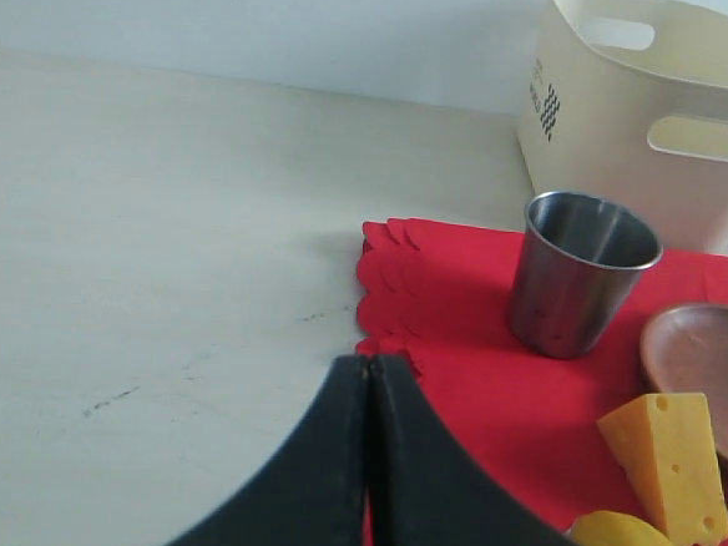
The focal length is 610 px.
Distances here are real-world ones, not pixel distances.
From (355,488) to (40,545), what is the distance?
0.768 feet

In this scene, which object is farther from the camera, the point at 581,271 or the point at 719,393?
the point at 719,393

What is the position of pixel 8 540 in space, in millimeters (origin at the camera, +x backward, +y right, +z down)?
(-254, -142, 106)

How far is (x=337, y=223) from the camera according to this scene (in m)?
0.458

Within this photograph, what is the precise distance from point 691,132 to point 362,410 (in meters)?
0.533

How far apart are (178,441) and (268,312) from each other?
0.099m

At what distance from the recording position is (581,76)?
0.429 m

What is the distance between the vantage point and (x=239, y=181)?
0.488 metres

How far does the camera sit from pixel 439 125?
617 millimetres

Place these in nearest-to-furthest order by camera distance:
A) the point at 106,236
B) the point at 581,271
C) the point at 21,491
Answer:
the point at 21,491 → the point at 581,271 → the point at 106,236

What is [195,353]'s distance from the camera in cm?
34.1

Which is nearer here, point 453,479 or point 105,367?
point 453,479

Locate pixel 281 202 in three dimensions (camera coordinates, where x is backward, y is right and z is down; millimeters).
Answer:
(-471, -64, -54)

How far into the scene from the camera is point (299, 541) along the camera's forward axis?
63mm

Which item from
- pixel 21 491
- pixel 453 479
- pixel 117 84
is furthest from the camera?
pixel 117 84

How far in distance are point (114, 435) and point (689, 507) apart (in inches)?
10.26

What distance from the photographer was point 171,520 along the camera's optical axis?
268 mm

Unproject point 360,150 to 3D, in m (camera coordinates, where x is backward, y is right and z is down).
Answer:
(-0.556, -0.003, -0.113)

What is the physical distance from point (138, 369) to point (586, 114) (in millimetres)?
335

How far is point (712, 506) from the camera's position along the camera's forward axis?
275 millimetres

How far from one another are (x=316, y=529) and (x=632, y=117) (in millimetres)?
405

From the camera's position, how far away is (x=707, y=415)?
0.289 m

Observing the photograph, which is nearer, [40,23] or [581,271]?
[581,271]
